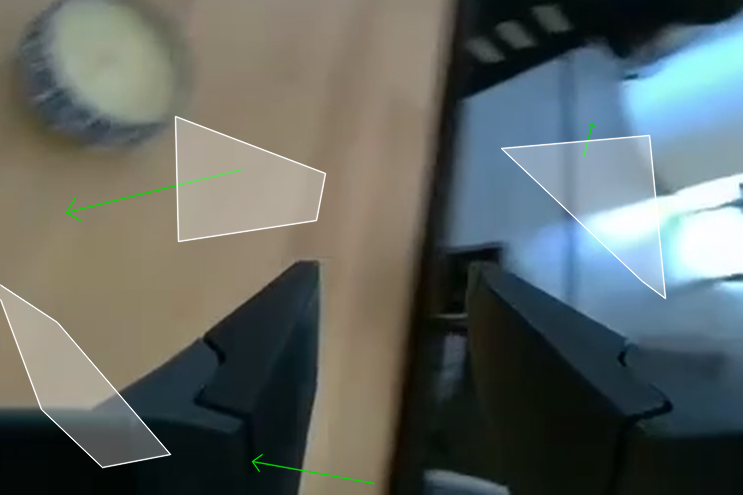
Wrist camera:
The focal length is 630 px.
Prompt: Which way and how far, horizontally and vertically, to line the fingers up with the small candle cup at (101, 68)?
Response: Left 9.9 cm and up 1.3 cm.

